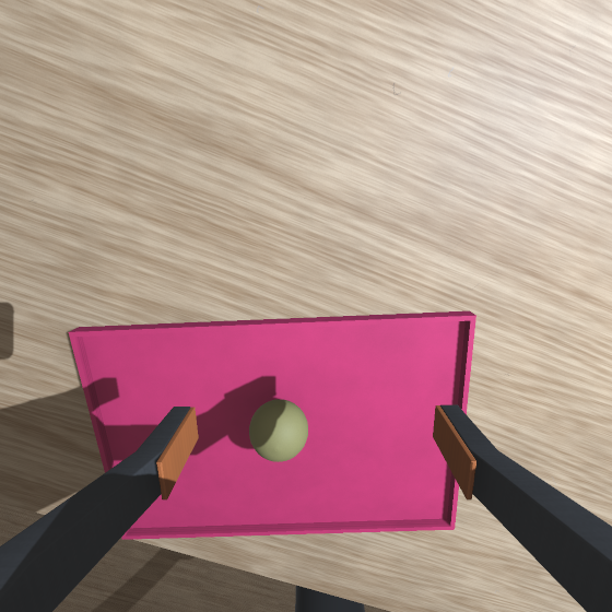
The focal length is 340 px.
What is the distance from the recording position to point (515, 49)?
8.00 inches

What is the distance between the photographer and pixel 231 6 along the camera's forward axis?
19.8 centimetres

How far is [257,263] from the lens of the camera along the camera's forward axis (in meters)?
0.241

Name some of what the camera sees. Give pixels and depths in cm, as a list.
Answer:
- tray (312, 365): 25.9 cm
- ball (279, 431): 23.0 cm

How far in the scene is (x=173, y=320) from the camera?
0.253 metres

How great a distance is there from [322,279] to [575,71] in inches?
7.71

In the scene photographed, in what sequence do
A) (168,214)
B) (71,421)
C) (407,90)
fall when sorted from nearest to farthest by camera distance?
(407,90)
(168,214)
(71,421)

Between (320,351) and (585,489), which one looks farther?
(585,489)

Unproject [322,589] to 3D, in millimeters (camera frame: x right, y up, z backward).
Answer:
(16, -272, -331)

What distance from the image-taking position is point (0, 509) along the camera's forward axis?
3.651 feet

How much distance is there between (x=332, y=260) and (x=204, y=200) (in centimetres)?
9.5

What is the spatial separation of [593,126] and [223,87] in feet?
0.756

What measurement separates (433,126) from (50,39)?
0.769 feet

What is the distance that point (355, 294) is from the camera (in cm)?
24.7

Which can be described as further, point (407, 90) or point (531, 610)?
point (531, 610)

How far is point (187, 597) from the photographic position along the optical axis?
122.2cm

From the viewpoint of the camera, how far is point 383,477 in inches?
11.36

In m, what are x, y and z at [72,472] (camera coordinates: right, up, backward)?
(-0.198, -0.141, -0.293)
